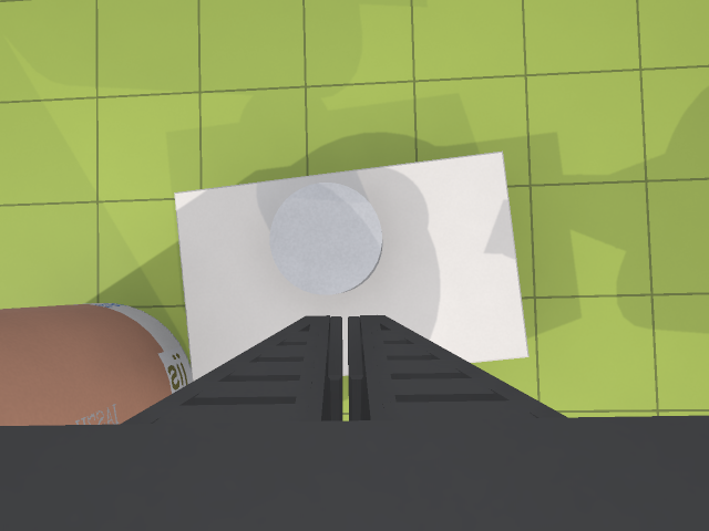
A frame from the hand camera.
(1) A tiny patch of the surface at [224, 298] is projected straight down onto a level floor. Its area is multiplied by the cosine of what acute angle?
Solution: 0 deg
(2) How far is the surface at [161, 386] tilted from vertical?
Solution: 0 deg
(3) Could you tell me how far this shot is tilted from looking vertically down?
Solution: 4 deg
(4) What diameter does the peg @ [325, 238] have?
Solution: 0.03 metres
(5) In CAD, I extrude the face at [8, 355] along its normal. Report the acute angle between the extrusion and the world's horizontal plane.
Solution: 0 deg
